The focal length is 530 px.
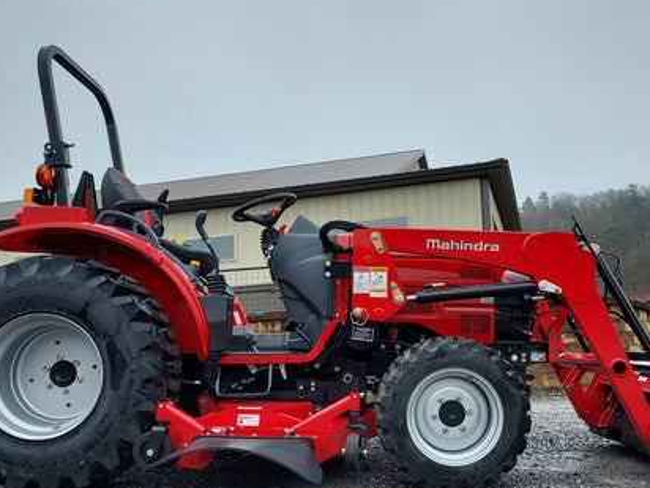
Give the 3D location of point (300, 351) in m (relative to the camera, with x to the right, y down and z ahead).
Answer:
(-0.14, 0.64, 3.11)

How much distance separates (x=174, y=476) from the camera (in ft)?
10.1

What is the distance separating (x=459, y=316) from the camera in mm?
3172

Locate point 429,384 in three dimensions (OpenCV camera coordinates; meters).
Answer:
(0.58, 0.77, 2.81)

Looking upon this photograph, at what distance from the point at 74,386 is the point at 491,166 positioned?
9.22 m

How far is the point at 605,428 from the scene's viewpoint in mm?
3517

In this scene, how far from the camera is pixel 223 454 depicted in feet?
11.9

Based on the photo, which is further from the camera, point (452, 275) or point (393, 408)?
point (452, 275)

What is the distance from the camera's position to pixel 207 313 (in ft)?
9.82

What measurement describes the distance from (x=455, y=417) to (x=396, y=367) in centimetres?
43

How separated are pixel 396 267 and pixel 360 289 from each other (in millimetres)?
300

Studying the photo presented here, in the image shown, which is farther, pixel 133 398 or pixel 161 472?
pixel 161 472

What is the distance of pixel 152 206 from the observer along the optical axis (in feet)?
11.0

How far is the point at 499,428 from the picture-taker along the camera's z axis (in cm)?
270

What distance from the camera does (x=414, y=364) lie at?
9.06 ft

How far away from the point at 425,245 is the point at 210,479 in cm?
184

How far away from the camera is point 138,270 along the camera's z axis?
10.2ft

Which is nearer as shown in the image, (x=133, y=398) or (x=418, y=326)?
(x=133, y=398)

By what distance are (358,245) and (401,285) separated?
1.13ft

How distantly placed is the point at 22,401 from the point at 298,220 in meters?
1.83

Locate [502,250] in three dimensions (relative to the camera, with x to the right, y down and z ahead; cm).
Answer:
(105, 4, 305)
